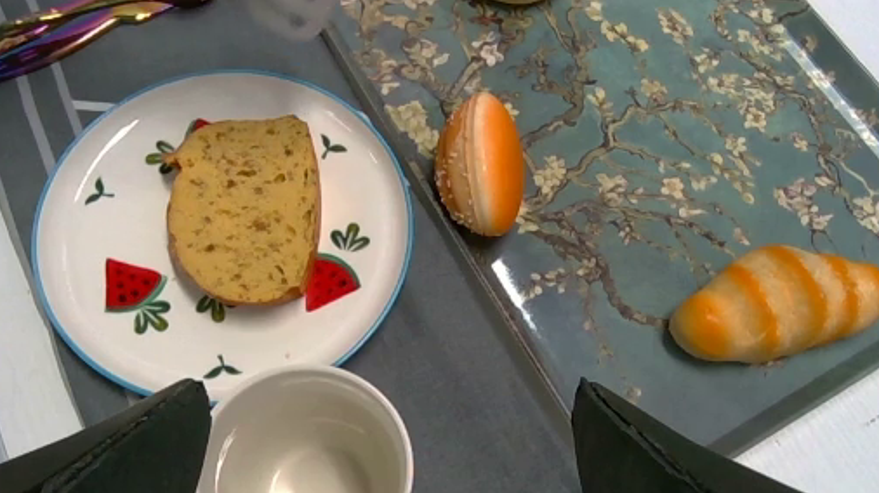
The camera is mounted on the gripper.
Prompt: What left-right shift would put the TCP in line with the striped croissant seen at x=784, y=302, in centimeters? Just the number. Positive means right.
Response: +20.1

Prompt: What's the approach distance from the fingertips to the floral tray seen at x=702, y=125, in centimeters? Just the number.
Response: 29.6

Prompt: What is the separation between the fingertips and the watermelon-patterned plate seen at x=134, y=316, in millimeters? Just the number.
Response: 261

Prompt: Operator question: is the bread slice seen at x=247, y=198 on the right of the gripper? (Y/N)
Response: N

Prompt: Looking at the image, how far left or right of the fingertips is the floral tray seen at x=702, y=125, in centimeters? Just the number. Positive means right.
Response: +18.8

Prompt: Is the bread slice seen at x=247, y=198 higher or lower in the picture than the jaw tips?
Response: higher

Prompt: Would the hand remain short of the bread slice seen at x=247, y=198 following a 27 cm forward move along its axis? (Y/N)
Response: N

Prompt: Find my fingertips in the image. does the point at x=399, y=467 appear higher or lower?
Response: lower

